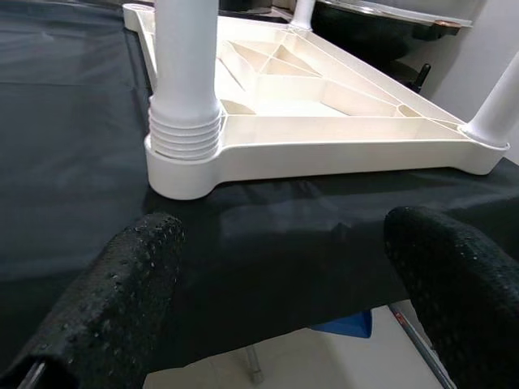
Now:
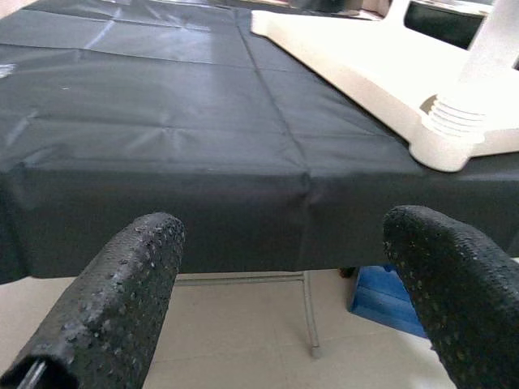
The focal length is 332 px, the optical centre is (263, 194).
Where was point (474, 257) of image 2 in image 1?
on the gripper
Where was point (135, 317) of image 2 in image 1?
on the gripper
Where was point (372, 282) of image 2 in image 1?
hidden
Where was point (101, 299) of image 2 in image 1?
on the gripper
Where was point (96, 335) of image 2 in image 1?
on the gripper
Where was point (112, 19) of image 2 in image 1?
out of view
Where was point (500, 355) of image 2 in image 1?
on the gripper
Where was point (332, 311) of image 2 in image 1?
hidden
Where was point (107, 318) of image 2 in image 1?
on the gripper
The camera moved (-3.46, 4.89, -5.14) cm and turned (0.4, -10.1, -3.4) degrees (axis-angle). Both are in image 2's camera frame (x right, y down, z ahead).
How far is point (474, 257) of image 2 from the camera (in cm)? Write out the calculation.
In image 1: it moves with the camera, so can't triangulate
Depth ≈ 6.9 cm
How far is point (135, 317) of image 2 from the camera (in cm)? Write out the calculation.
In image 1: it moves with the camera, so can't triangulate
Depth ≈ 6.5 cm
